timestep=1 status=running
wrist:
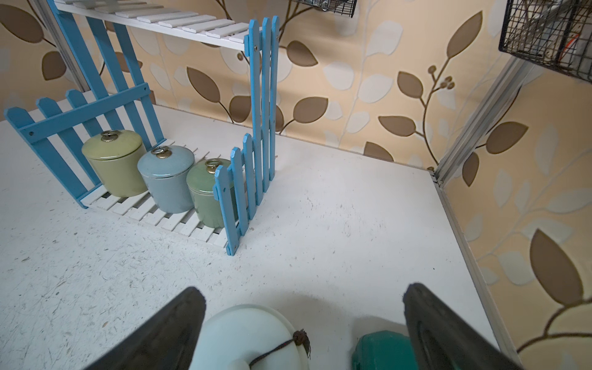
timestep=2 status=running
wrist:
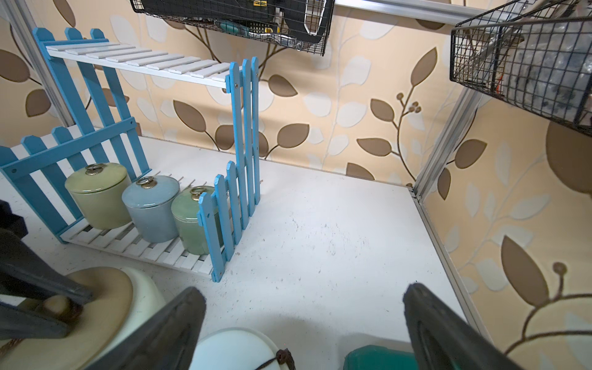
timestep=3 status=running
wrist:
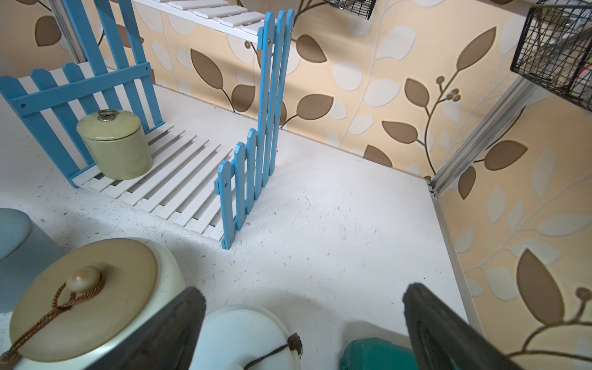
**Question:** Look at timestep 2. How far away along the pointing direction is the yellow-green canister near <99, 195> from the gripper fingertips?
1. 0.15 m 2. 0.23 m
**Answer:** 2

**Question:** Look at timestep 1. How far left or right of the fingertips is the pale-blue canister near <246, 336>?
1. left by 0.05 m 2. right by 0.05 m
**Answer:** 1

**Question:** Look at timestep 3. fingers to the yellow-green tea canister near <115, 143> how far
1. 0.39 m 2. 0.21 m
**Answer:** 1

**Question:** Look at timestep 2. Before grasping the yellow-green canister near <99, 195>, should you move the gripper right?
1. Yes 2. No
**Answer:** 2

